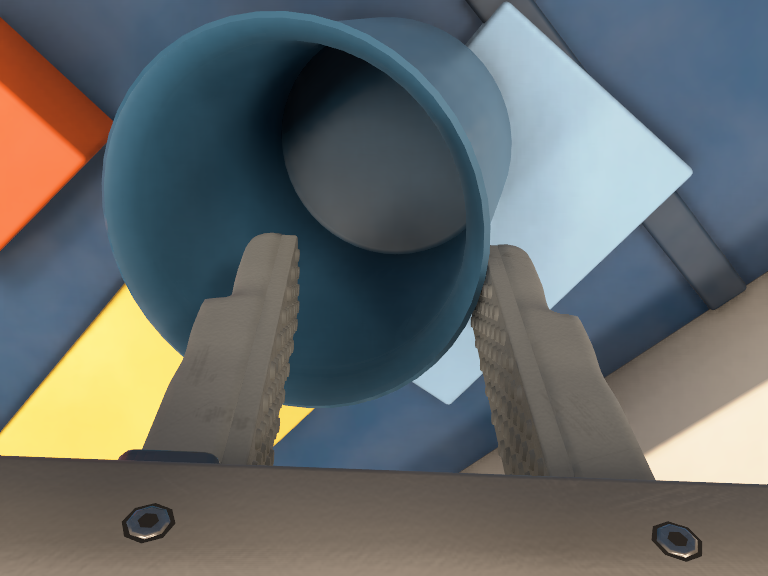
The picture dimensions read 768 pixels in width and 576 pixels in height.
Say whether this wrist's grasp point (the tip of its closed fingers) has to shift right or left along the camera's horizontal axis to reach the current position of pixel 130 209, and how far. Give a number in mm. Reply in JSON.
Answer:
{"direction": "left", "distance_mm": 58}

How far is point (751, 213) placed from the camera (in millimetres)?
270

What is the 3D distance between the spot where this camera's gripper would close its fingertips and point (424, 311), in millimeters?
23

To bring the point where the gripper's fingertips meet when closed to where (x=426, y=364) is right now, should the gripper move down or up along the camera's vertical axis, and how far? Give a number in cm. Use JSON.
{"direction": "down", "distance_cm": 1.8}

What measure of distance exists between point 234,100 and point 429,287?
0.074 metres

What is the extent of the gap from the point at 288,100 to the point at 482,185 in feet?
0.402

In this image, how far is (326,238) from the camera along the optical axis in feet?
0.828

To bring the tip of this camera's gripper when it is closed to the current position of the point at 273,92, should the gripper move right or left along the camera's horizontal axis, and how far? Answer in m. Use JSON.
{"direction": "left", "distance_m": 0.035}

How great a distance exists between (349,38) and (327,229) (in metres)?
0.124

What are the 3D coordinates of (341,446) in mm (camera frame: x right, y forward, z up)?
(-19, 322, -69)

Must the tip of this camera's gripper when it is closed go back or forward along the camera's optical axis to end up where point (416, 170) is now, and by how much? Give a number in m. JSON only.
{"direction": "forward", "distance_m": 0.080}

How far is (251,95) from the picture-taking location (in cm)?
20.9

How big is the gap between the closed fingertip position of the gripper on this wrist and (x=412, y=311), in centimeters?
3.1

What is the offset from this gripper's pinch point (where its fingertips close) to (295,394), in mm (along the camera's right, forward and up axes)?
(-21, 6, -27)

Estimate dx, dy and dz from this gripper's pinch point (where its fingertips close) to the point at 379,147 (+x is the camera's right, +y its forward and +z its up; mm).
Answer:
(-2, 80, 45)

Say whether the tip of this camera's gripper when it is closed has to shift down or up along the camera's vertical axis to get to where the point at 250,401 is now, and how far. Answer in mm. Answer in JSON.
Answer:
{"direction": "down", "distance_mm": 19}

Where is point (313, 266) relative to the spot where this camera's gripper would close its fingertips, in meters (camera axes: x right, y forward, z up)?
(-0.023, 0.067, 0.005)

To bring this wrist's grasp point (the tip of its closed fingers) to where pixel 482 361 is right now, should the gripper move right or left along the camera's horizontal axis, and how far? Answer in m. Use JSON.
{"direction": "right", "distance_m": 0.019}

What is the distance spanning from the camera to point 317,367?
0.177 meters

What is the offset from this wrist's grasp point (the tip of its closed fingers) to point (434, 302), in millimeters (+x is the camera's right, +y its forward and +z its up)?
(12, 19, -6)
